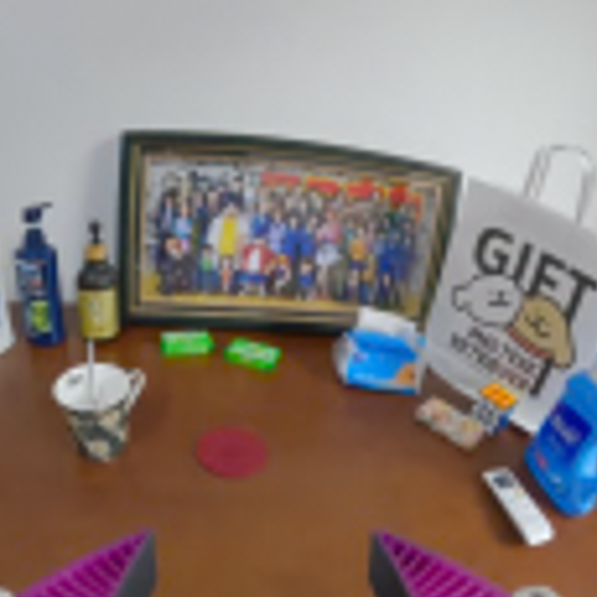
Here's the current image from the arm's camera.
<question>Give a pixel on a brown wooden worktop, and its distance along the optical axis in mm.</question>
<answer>(256,516), 466 mm</answer>
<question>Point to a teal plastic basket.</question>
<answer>Not in the image.</answer>
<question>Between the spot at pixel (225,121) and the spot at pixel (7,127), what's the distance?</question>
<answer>418 mm.</answer>
